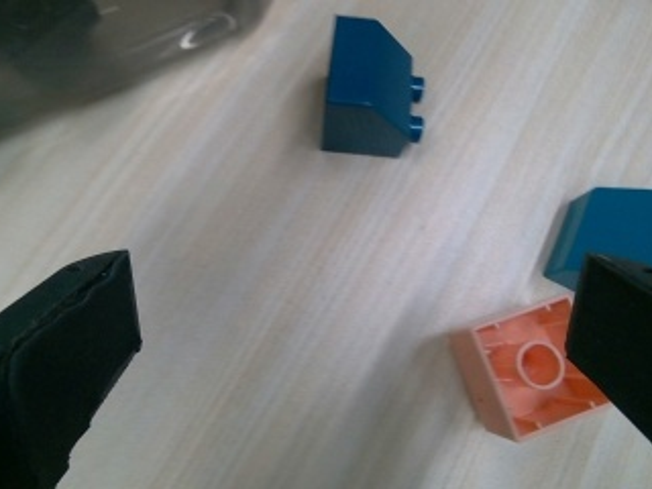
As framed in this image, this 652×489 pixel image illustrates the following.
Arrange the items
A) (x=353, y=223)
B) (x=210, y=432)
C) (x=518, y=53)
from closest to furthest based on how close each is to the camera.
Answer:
(x=210, y=432)
(x=353, y=223)
(x=518, y=53)

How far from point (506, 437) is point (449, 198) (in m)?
0.079

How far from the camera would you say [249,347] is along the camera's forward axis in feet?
0.465

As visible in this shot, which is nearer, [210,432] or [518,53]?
[210,432]

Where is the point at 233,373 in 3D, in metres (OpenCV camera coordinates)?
(-0.029, 0.041, 0.139)

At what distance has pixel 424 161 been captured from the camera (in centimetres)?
16.3

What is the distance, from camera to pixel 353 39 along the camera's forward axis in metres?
0.137

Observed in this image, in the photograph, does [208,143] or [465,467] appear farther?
[208,143]

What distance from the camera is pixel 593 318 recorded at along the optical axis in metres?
0.085

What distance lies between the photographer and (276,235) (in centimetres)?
15.2

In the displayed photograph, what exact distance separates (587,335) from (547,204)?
0.283 ft

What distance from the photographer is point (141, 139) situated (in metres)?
0.158

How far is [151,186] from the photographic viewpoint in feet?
0.503

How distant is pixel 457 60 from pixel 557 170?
0.187ft

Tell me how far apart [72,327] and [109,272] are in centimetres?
1.5

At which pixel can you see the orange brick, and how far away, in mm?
[532,375], 126 mm

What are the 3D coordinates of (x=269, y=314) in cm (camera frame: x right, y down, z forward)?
(-1.8, 2.3, 14.5)

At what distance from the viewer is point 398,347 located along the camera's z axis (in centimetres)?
14.5
